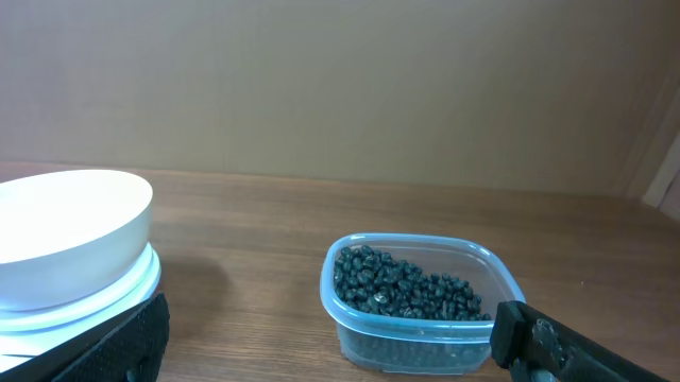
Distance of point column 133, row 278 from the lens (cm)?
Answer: Roughly 31.7 centimetres.
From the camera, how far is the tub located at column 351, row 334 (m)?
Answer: 0.269 metres, roughly.
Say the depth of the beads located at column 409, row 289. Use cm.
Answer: Maybe 30.2 centimetres.
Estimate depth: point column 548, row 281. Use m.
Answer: Its depth is about 0.406 metres.
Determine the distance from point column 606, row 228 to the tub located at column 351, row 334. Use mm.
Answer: Around 484 millimetres.
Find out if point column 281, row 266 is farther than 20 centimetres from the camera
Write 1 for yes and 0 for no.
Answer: 1
